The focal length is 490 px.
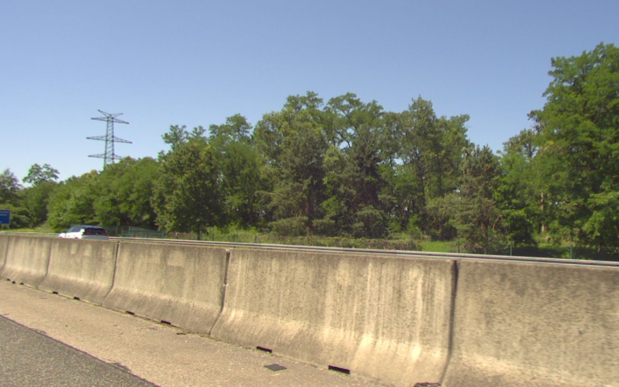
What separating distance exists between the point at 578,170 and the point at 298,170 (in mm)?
32650

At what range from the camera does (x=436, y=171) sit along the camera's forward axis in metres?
78.3

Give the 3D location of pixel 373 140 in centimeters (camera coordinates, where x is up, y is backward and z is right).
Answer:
(668, -6449, 844)

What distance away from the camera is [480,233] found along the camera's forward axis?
62.6m

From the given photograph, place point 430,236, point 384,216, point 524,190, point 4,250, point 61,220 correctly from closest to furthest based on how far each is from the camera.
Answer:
point 4,250
point 524,190
point 384,216
point 430,236
point 61,220

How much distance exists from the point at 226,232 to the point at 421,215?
100ft

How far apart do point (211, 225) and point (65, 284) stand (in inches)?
2232

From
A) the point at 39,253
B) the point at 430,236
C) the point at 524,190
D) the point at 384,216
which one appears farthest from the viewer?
the point at 430,236

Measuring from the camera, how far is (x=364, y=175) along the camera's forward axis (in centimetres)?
6490

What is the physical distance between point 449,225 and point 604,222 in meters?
27.4

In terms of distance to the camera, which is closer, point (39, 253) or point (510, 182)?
point (39, 253)

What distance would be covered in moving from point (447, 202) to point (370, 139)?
14.8 m

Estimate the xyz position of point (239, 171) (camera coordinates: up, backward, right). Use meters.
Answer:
(3.30, -81.46, -11.21)

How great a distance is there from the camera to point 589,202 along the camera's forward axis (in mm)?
50235

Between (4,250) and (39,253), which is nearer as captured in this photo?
(39,253)

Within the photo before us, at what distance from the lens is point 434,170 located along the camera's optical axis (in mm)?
77598

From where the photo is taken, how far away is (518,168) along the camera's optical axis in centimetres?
5843

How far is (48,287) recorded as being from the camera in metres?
11.1

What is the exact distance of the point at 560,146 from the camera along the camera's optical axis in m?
52.1

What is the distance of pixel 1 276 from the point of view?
45.0 ft

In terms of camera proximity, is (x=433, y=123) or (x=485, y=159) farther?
(x=433, y=123)

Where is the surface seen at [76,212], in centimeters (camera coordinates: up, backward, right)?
(-294, -8111, -3618)

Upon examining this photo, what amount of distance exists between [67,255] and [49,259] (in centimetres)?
109
